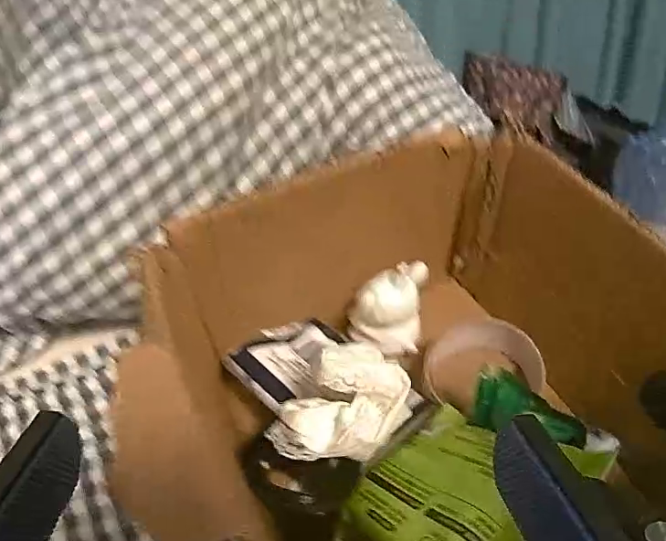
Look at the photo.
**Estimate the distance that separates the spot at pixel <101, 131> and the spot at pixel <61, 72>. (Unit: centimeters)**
Around 7 cm.

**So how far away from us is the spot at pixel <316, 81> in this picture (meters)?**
Roughly 0.44 m from the viewpoint.

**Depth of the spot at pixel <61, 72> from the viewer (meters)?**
Estimated at 0.36 m.

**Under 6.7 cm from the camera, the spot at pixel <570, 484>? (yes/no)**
No

